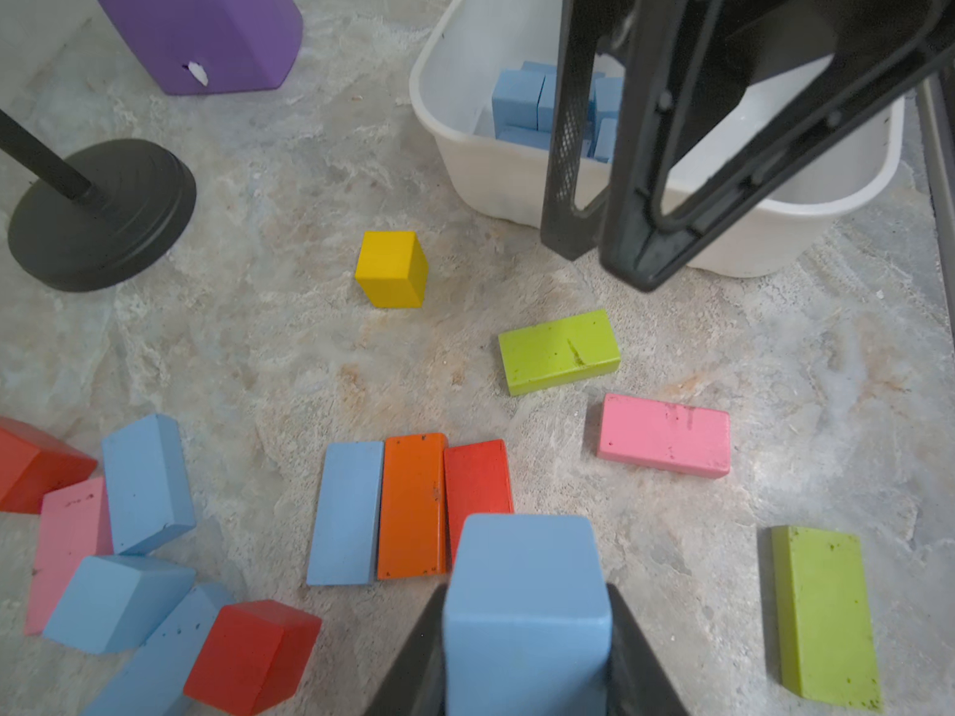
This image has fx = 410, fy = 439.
Moving the blue brick at (x=525, y=614) and the orange block at (x=415, y=550) only sideways so that one eclipses the other as seen from the camera, which gets eclipsed, the blue brick at (x=525, y=614) or the orange block at (x=415, y=550)? the orange block
Numbering them 1 and 2 from the left in this photo, which gets number 1, the orange block at (x=415, y=550) or the pink block at (x=660, y=435)? the orange block
To make the orange block at (x=415, y=550)'s bounding box enclose the pink block at (x=660, y=435) as well, do you extend it on the left or right side? right
In a coordinate system for this image where y increases upward, would the pink block at (x=660, y=435) get a lower y value than the orange block at (x=415, y=550)? no
